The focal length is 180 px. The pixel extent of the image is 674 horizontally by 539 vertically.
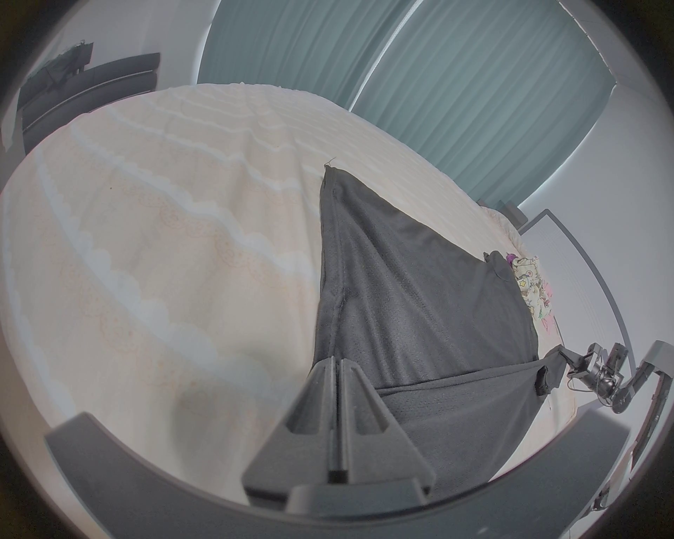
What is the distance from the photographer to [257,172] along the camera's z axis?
0.167m

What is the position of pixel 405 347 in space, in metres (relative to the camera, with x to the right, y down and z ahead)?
(0.050, 0.056, 0.121)

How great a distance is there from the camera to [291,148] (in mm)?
220

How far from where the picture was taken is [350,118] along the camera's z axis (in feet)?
2.261

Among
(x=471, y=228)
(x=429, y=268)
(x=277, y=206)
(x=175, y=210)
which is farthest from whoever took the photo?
(x=471, y=228)

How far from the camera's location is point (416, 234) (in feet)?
0.764

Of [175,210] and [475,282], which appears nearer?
[175,210]

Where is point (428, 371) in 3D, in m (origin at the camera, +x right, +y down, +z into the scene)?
(0.070, 0.078, 0.119)

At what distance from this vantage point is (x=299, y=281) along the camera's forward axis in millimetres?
119

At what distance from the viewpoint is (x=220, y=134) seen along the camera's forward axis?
0.183 meters

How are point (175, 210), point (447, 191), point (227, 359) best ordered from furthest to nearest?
point (447, 191) → point (175, 210) → point (227, 359)

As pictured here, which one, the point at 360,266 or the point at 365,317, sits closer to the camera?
the point at 365,317

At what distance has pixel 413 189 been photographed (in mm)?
384

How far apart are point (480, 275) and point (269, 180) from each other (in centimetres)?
36.4

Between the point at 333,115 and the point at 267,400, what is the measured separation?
82.9 centimetres

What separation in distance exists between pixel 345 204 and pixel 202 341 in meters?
0.167

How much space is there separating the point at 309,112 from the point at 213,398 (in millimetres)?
670

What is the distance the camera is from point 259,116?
0.270 meters

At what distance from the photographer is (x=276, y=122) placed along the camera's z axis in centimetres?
26.4

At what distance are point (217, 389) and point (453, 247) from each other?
0.344m

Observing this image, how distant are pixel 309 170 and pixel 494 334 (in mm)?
338

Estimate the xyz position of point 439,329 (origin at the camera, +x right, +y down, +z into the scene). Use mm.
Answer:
(95, 55, 150)

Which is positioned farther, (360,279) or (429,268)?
(429,268)
